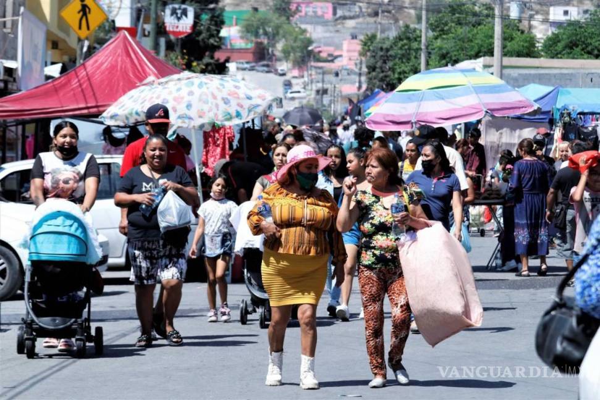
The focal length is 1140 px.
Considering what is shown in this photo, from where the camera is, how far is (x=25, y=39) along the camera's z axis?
951 inches

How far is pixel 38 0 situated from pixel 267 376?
77.1 feet

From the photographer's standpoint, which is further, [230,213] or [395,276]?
[230,213]

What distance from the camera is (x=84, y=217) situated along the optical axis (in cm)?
939

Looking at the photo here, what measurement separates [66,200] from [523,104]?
27.5ft

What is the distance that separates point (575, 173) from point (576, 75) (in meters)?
25.6

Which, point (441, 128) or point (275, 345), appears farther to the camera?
point (441, 128)

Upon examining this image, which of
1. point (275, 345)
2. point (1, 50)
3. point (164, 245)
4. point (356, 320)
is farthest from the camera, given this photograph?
point (1, 50)

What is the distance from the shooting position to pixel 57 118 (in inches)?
717

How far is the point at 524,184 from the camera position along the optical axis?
629 inches

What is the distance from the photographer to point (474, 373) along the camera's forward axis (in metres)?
8.48

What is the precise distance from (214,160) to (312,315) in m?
12.0

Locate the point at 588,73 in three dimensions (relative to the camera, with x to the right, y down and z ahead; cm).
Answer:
(937, -412, 3694)

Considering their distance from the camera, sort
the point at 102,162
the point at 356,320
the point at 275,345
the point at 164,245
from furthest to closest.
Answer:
1. the point at 102,162
2. the point at 356,320
3. the point at 164,245
4. the point at 275,345

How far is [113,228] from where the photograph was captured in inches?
604

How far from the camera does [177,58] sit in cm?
5291

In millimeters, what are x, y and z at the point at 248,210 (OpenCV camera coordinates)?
(-498, 98, 10906)

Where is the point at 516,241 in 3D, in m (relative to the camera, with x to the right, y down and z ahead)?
(3.04, 0.58, 15.92)

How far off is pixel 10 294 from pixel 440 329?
272 inches

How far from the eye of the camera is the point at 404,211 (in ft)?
26.6

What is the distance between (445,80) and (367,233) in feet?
25.9

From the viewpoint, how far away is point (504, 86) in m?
16.1

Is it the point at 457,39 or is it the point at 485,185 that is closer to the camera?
the point at 485,185
